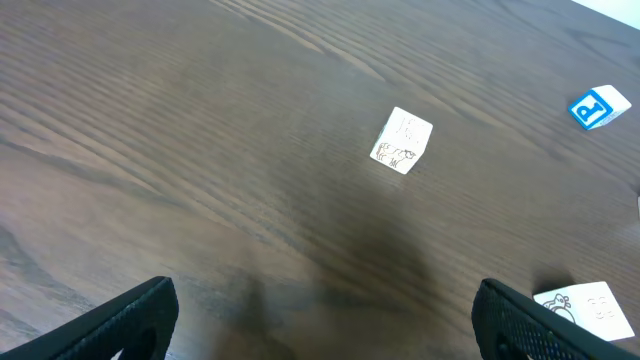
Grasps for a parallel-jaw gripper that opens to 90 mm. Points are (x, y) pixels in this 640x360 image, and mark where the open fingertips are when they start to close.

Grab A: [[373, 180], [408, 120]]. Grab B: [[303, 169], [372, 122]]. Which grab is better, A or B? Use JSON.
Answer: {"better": "A", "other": "finger_hits_object"}

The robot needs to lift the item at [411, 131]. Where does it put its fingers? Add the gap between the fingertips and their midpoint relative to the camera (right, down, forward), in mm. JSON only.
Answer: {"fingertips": [[362, 132], [426, 165]], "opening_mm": 53, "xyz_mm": [53, -23, 240]}

